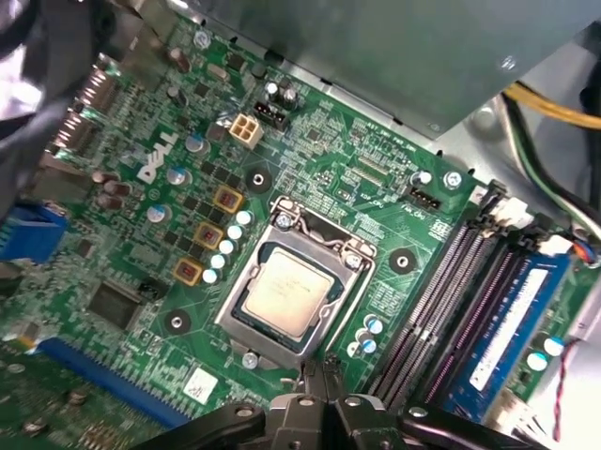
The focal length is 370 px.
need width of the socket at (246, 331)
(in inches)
2.1 in
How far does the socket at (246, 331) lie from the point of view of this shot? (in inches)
6.5 in
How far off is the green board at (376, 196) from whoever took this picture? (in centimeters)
17.0 cm
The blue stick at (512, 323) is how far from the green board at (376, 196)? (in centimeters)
7.6 cm
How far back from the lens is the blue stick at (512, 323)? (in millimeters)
146 mm
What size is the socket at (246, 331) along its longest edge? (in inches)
2.9 in
